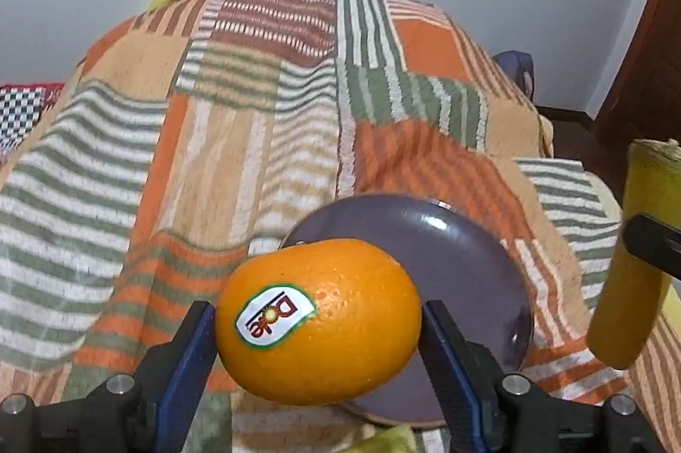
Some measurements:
### Hey, how wide's the orange near (317, 323)?
(A) 3.0 cm (B) 1.5 cm (C) 5.7 cm
(C) 5.7 cm

### As seen in the photo, which lies farther from the camera: the sticker near (278, 309) or the purple plate near (454, 263)?
(A) the sticker (B) the purple plate
(B) the purple plate

### Find the distance between the orange near (317, 323) and the camera.
(A) 1.6 cm (B) 9.0 cm (C) 2.8 cm (D) 5.1 cm
(B) 9.0 cm

